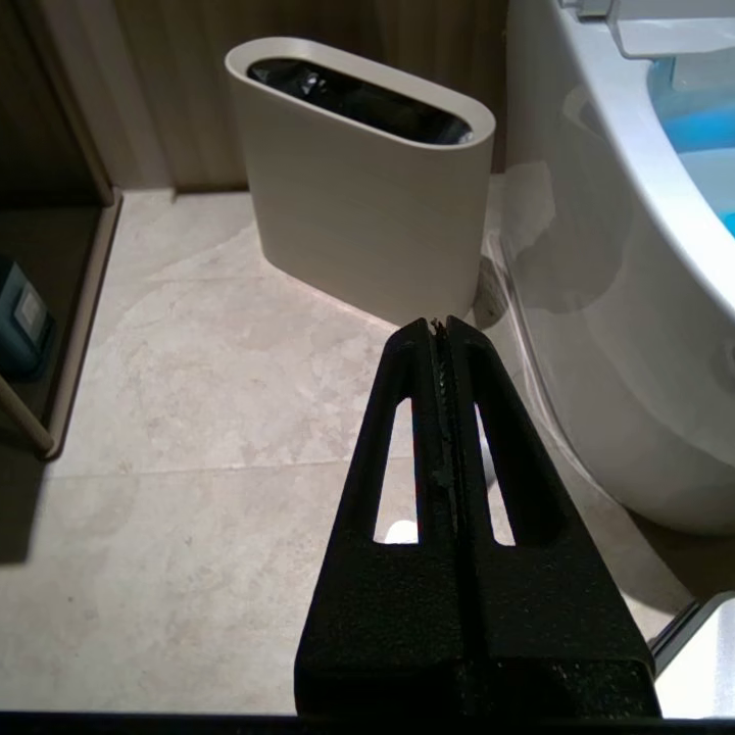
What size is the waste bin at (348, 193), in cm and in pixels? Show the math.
True span ≈ 31.0 cm
Opposite edges: (336, 296), (364, 58)
Apparent span = √((364 − 336)² + (296 − 58)²) = 240 px
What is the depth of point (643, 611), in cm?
71.0
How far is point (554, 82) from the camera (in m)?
0.63
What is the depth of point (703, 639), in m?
0.45
